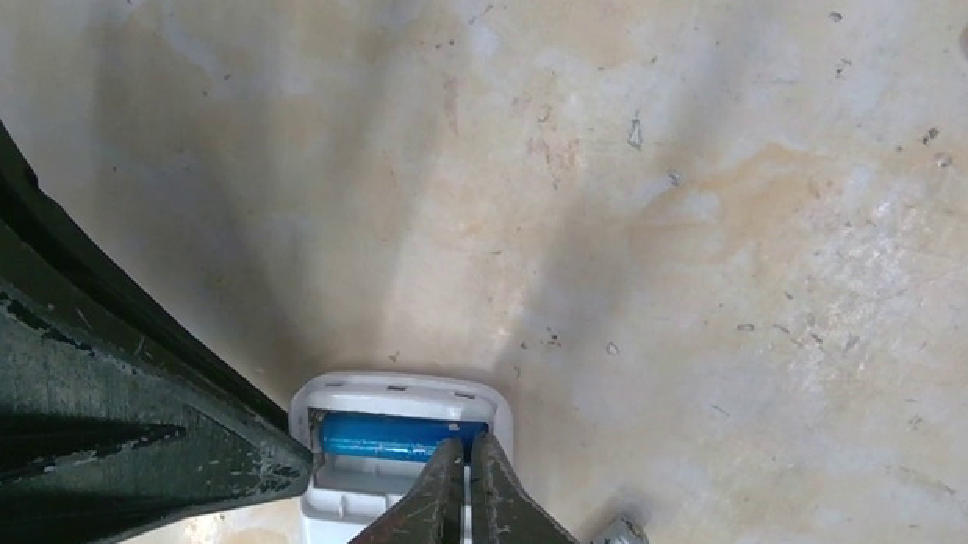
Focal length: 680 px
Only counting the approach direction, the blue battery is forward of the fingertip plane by 0.01m.
